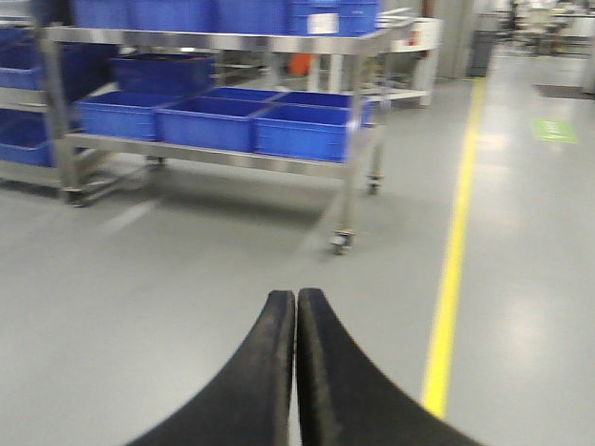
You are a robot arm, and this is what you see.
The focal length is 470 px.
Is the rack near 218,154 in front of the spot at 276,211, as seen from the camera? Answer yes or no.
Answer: yes
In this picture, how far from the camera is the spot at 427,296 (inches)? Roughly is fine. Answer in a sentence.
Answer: Relative to the camera, the spot at 427,296 sits at a depth of 71 in.
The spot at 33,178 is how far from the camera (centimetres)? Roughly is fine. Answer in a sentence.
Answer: The spot at 33,178 lies at roughly 262 cm from the camera.
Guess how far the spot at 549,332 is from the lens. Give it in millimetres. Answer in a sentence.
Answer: The depth of the spot at 549,332 is 1617 mm.
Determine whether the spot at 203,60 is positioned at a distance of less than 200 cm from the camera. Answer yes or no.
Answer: no
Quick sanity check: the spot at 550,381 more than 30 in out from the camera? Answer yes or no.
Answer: yes
